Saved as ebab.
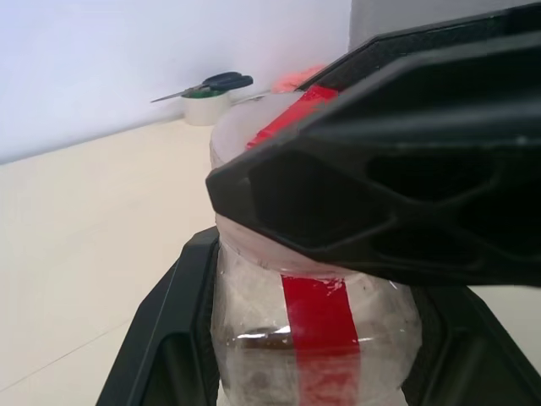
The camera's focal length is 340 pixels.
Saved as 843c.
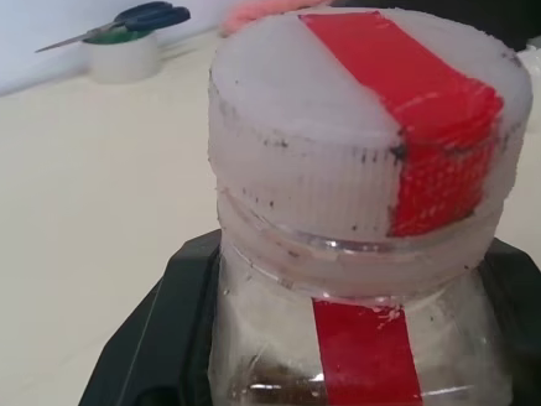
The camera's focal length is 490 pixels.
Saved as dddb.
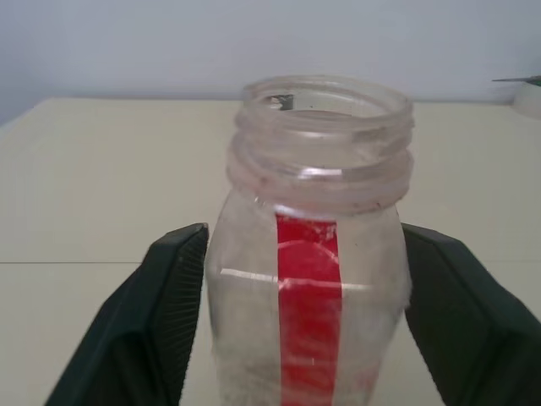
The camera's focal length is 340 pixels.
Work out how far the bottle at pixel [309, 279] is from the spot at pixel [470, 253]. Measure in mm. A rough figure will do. That's roughly 36 mm.
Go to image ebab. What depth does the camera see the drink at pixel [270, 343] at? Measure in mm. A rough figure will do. 59 mm from the camera.
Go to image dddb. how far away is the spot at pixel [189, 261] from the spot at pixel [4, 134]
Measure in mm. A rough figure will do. Around 499 mm, point to point.
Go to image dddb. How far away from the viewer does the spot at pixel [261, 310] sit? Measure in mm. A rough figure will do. That's 73 mm.
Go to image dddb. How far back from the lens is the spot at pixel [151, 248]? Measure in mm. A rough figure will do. Roughly 77 mm.
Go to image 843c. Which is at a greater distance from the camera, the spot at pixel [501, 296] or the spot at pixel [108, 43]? The spot at pixel [108, 43] is further.
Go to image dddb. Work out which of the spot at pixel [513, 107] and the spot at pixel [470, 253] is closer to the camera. Pretty sure it's the spot at pixel [470, 253].
